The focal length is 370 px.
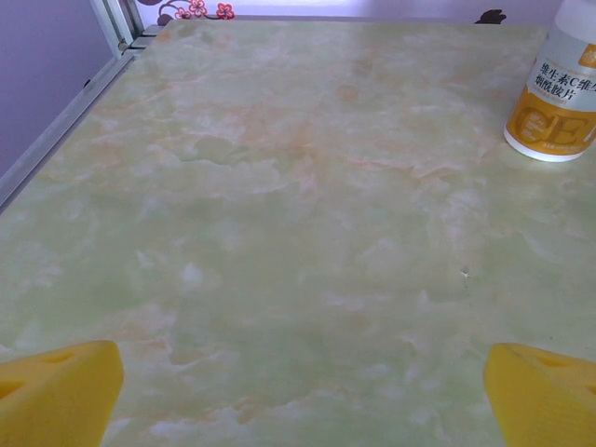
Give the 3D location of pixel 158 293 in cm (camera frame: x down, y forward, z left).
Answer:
(3.6, 18.4, 7.0)

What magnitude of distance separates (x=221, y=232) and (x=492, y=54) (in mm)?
287

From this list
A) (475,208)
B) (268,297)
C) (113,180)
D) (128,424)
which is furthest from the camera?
(113,180)

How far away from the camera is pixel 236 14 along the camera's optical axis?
0.41 meters

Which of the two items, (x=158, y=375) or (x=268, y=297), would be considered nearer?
(x=158, y=375)

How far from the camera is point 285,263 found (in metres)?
0.19

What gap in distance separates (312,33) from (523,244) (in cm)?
28.3

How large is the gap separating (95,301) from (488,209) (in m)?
0.22

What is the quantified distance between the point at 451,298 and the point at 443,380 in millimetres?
40

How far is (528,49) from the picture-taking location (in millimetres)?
323

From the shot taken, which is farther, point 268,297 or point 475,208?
point 475,208

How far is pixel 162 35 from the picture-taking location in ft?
1.24

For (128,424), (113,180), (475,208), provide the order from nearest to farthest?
(128,424) < (475,208) < (113,180)

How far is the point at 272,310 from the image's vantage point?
0.574 ft

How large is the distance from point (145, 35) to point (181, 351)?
1.293 ft

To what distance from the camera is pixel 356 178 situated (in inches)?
9.03

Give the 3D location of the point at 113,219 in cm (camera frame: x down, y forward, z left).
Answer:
(-0.2, 21.8, 11.1)

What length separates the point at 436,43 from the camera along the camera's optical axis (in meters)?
0.34

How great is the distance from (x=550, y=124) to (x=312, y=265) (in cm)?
16.4

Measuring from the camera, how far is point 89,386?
0.268ft

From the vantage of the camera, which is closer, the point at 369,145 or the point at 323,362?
the point at 323,362

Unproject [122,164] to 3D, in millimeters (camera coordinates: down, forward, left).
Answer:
(-40, 250, 121)

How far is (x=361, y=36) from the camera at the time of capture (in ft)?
1.16
